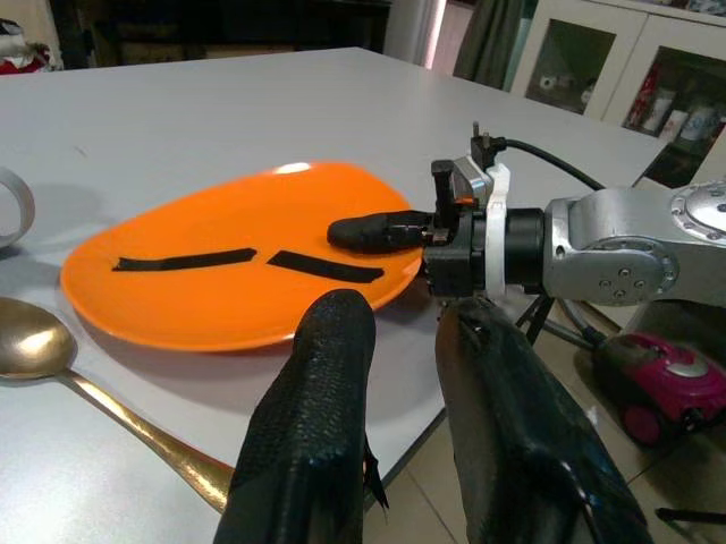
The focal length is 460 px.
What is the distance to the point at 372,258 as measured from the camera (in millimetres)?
313

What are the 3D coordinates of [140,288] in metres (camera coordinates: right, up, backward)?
(-0.139, -0.009, -0.288)

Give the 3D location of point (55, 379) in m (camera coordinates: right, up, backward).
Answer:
(-0.160, -0.054, -0.240)

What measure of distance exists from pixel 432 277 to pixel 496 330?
0.627ft

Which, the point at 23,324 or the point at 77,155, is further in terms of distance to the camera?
the point at 77,155

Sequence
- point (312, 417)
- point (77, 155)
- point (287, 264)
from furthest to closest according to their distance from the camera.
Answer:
point (77, 155) → point (287, 264) → point (312, 417)

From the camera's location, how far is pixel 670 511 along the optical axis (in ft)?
2.991

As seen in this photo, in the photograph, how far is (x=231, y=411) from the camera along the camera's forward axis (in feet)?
0.771

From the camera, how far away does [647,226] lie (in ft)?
0.758

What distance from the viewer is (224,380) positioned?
25.0cm

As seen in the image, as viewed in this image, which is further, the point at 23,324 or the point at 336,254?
the point at 336,254

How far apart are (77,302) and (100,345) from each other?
2.8 centimetres

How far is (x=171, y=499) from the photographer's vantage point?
198mm

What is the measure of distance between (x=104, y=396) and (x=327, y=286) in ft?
0.442

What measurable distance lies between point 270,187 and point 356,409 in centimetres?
34.2

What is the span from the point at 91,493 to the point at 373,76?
0.821 m

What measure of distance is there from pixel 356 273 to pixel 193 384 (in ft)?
0.387

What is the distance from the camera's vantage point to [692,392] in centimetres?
101.6

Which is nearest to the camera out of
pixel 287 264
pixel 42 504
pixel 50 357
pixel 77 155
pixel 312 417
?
pixel 312 417

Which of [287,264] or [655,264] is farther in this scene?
[287,264]

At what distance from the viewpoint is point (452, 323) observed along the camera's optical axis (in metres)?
0.091

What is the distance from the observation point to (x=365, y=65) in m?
0.911

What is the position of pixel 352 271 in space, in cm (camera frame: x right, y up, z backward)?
(-0.9, 0.1, -30.5)
